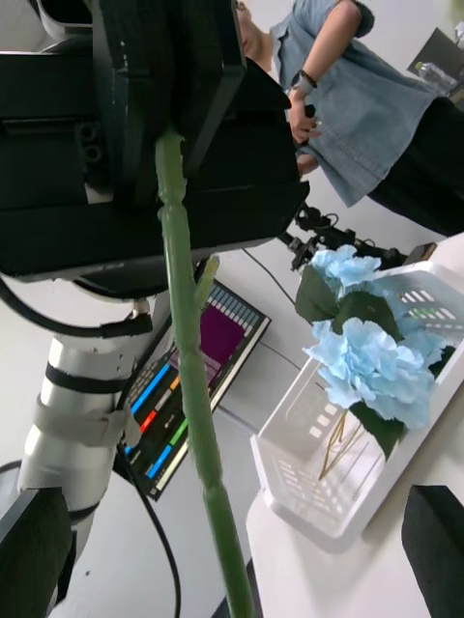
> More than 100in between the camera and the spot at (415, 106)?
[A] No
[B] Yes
[A]
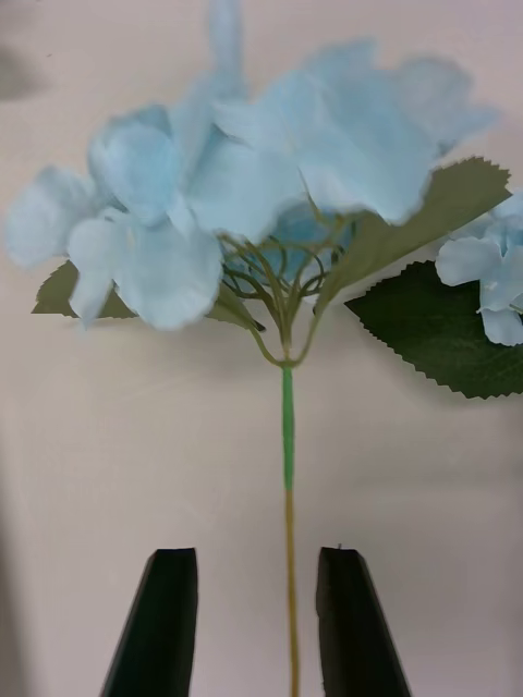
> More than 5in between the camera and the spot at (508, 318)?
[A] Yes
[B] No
[A]
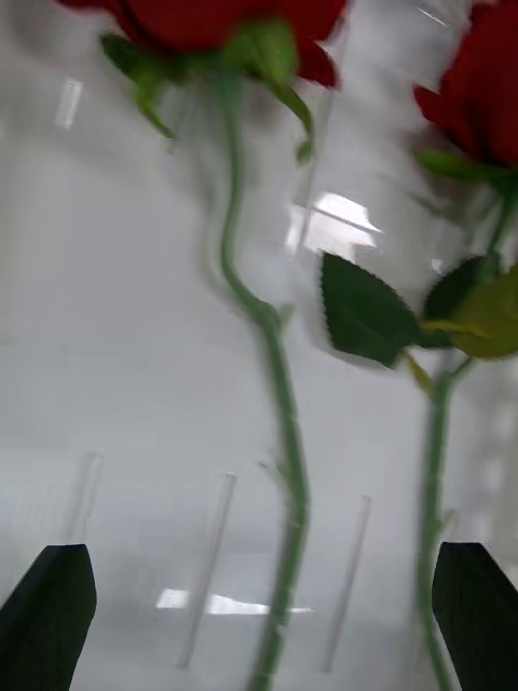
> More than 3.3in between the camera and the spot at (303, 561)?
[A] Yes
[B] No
[A]
